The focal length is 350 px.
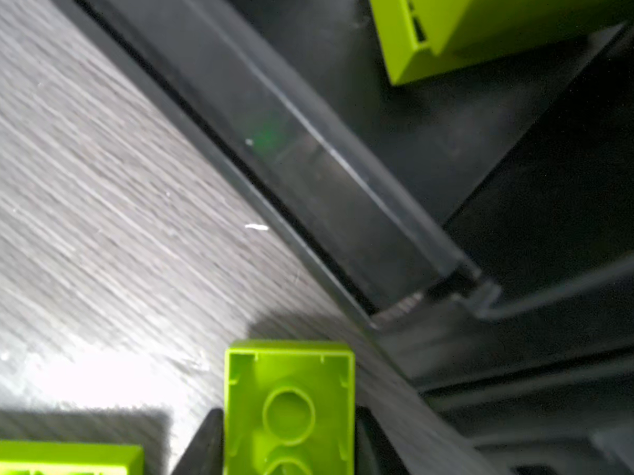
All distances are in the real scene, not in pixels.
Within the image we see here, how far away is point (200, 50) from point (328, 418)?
0.264ft

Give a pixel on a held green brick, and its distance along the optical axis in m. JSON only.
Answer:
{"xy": [288, 451], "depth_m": 0.084}

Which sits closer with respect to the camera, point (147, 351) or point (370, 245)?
point (370, 245)

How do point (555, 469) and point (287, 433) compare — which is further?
point (287, 433)

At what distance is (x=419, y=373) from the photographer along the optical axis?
0.218ft

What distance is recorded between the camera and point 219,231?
100 millimetres

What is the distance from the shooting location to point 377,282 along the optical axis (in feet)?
0.21

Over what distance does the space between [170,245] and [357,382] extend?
0.07 meters

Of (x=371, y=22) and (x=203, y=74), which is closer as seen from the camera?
(x=203, y=74)

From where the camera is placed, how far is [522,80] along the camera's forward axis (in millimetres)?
102

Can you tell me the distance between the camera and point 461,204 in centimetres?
10.0

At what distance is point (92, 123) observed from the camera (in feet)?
0.33

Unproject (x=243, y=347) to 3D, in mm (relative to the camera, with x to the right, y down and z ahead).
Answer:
(-18, 25, 86)

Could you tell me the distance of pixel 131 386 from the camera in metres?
0.10

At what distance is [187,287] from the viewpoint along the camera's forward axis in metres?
0.10

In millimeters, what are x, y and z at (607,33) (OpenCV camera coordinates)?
(81, -54, 103)

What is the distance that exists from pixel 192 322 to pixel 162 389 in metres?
0.02

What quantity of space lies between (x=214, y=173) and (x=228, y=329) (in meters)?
0.04
